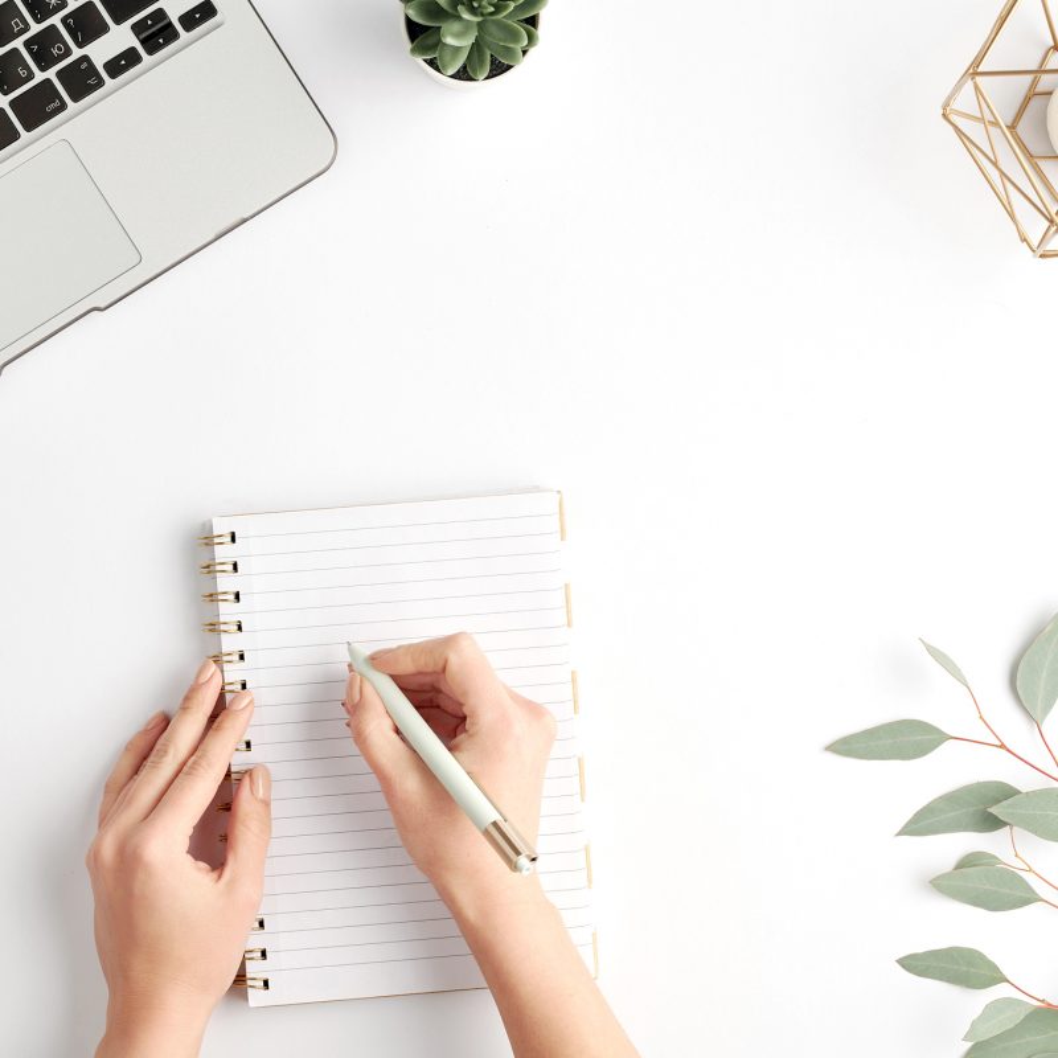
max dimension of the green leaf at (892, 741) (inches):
2.1
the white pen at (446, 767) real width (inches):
0.4
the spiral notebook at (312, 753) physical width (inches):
6.0
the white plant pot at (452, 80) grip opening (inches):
1.9
